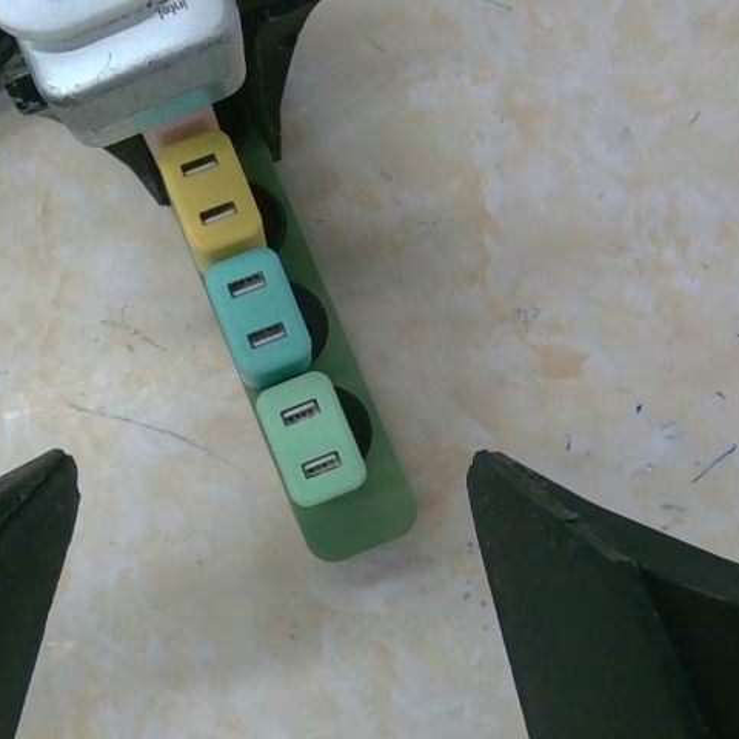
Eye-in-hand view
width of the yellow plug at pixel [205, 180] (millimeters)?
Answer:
About 25 millimeters.
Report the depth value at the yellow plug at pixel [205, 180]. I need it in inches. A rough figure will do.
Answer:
About 9 inches.
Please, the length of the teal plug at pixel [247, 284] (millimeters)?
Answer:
About 43 millimeters.
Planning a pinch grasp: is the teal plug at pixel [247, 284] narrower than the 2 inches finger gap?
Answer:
Yes.
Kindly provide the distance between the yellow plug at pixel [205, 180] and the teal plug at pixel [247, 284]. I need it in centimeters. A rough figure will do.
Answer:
About 4 centimeters.
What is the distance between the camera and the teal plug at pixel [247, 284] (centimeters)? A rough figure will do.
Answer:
About 22 centimeters.
